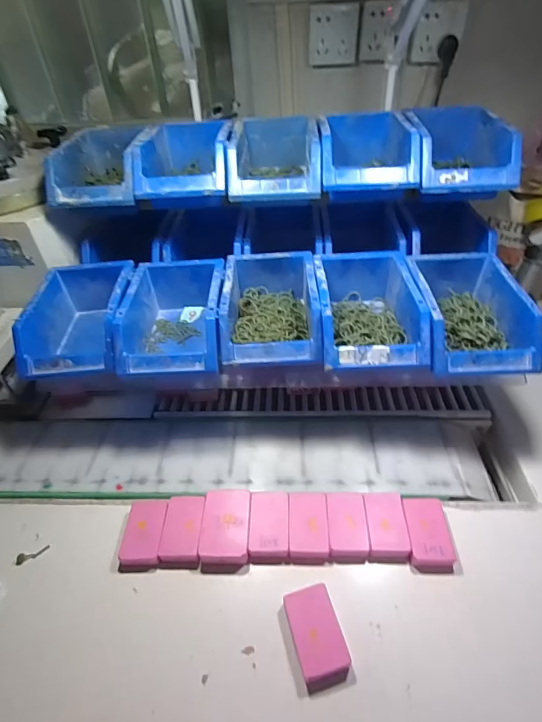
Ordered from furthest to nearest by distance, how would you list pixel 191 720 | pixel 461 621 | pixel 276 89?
pixel 276 89
pixel 461 621
pixel 191 720

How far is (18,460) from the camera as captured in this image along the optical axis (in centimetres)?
53.3

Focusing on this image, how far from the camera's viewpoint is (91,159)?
2.034 ft

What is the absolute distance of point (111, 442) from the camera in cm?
55.5

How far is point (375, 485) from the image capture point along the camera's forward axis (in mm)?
485

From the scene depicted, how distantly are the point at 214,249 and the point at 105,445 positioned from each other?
1.358ft

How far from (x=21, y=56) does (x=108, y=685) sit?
1138 millimetres

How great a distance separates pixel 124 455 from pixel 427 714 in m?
0.427

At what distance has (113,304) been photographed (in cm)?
48.9

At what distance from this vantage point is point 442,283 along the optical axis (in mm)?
542

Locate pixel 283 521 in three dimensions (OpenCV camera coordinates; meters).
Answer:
(0.014, 0.182, 0.446)

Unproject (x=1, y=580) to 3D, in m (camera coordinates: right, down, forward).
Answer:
(-0.294, 0.240, 0.430)

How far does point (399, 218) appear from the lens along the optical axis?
0.641 meters

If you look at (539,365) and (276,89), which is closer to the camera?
(539,365)

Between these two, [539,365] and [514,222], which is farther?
[514,222]

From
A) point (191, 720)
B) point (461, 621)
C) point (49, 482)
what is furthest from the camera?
point (49, 482)

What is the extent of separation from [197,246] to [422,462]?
21.22 inches

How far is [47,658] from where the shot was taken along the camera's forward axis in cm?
37.9

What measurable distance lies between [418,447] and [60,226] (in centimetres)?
59.7

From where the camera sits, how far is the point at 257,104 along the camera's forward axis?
82.9cm

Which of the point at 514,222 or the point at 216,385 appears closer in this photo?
the point at 216,385

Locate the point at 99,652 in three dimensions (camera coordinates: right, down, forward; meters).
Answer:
(-0.168, 0.284, 0.384)

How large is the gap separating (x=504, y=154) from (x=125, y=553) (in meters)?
0.672
